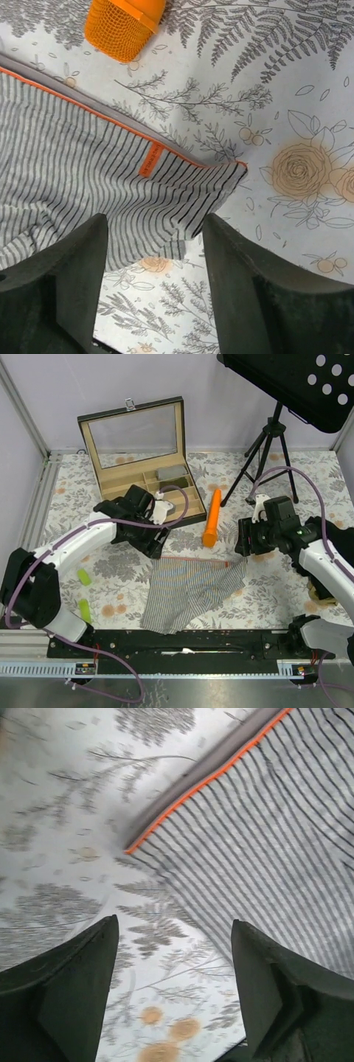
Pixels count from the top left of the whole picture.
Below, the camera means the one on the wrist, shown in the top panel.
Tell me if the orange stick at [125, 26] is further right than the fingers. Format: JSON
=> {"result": false}
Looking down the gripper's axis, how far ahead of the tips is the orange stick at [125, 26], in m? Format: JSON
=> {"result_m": 0.127}
